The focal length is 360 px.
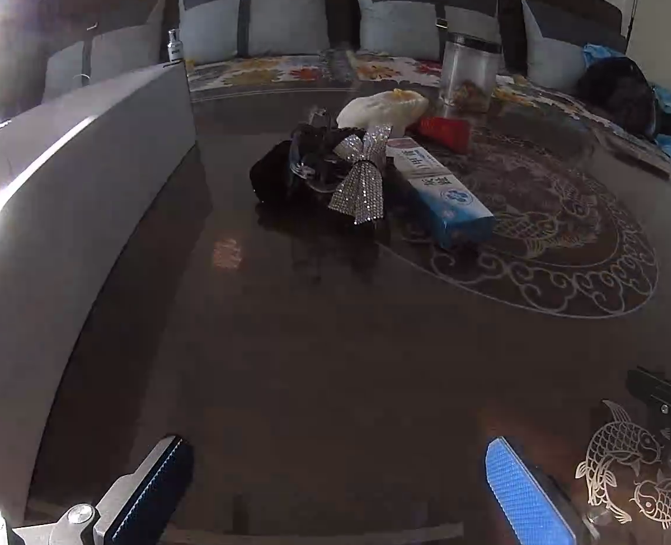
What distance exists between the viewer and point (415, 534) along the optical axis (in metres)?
0.118

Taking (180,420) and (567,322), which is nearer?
(180,420)

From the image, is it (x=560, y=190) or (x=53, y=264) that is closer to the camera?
(x=53, y=264)

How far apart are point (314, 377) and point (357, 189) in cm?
12.0

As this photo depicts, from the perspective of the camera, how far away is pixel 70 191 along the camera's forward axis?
0.170 metres

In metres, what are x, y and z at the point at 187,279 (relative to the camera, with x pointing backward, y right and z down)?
(-0.219, -0.094, 0.002)

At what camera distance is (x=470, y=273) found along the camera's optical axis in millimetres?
228

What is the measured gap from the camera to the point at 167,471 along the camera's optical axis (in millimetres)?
83

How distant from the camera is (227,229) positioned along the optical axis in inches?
10.09

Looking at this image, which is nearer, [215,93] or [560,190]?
[560,190]

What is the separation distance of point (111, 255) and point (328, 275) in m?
0.156

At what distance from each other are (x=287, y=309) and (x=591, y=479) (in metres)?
0.193

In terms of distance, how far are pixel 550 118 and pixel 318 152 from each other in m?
0.551

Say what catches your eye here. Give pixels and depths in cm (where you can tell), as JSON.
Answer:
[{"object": "black lid", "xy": [473, 43], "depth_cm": 42.6}, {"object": "white sorting box wall", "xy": [11, 234]}, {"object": "silver glitter bow", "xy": [361, 181], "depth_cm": 22.4}, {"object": "blue-and-white toothpaste box", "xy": [440, 190], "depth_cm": 25.2}, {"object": "red pouch", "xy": [443, 131], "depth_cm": 36.2}, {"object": "black hair accessory", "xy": [299, 170], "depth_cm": 21.2}]

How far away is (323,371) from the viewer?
6.89 inches

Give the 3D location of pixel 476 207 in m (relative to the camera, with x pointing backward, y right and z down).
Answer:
(-0.237, 0.097, -0.048)

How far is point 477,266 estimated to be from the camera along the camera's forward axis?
0.234 m

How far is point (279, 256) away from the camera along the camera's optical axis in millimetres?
235
